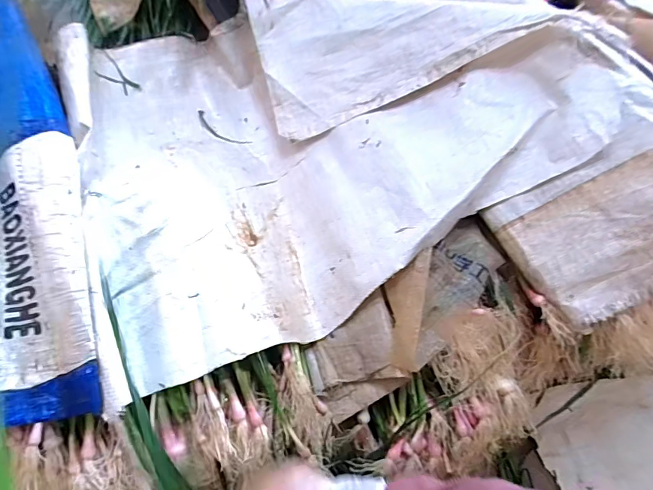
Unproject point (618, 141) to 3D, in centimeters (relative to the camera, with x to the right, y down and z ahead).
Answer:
(28.5, -10.0, 48.2)

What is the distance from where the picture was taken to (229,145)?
65.9 cm

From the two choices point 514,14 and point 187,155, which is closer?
point 514,14

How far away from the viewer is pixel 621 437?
27.48 inches

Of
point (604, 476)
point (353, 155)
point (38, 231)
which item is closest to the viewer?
point (38, 231)

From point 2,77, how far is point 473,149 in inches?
20.90

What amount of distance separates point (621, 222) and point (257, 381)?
16.15 inches

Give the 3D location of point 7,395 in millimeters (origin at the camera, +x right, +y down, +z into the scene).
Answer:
(-291, 137, 341)

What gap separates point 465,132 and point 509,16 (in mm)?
135

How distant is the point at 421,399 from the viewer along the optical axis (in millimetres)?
504

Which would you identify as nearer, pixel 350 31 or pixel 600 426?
pixel 350 31

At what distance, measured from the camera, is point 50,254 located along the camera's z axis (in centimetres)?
38.8

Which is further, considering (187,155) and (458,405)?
(187,155)

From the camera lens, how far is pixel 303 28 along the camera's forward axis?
24.85 inches

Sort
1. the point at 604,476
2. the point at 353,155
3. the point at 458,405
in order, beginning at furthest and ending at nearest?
the point at 604,476 > the point at 353,155 > the point at 458,405

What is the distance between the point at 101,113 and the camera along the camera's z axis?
1.957 ft

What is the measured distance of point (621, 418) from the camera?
0.712m

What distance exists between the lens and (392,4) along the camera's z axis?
23.55 inches

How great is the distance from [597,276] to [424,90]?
290mm

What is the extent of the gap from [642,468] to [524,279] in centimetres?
41.8

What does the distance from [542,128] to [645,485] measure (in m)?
0.547

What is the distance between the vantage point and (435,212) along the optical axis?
50.0 cm

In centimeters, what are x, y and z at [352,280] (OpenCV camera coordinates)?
(2.7, 4.5, 52.0)
